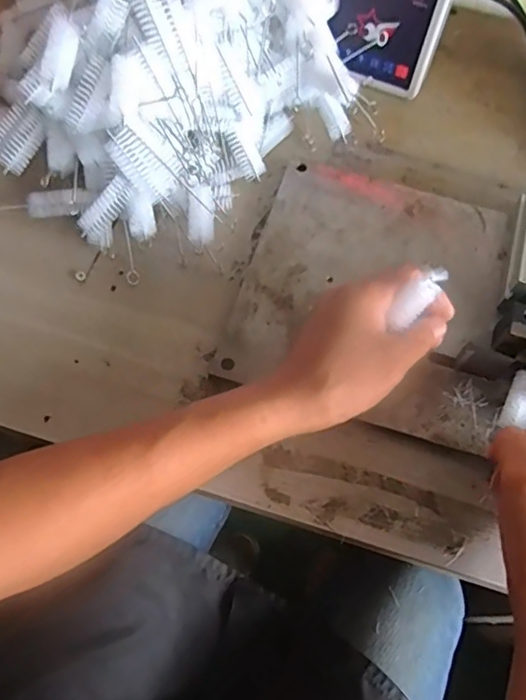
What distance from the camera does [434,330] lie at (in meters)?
0.392

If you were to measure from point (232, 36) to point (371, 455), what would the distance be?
0.352m

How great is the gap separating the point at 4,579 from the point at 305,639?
27.5 cm

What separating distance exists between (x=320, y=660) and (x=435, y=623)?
4.23 inches

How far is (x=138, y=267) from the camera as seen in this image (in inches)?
18.84

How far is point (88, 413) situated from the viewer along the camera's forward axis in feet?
1.381

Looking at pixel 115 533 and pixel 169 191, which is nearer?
pixel 115 533

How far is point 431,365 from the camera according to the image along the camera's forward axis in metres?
0.427

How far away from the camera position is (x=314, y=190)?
507 millimetres

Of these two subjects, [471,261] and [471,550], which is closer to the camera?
[471,550]

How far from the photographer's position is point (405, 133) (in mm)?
563

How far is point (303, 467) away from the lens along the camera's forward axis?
0.404 metres

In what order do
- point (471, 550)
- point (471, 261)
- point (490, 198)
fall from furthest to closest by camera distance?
point (490, 198), point (471, 261), point (471, 550)

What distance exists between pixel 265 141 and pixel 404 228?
149 mm

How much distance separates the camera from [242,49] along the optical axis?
48.8cm

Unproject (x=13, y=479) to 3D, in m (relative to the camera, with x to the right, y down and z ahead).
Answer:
(-0.145, 0.077, 0.327)

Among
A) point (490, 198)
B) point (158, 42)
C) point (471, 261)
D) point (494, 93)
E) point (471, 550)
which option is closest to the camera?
point (471, 550)

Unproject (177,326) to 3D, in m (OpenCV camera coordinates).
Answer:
(-0.068, -0.017, 0.456)

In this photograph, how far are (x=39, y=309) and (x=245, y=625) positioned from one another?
1.078ft

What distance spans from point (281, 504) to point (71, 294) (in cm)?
23.8

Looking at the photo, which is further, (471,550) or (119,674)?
(119,674)

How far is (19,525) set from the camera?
0.323 metres

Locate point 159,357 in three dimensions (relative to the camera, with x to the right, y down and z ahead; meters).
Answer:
(-0.080, 0.008, 0.442)
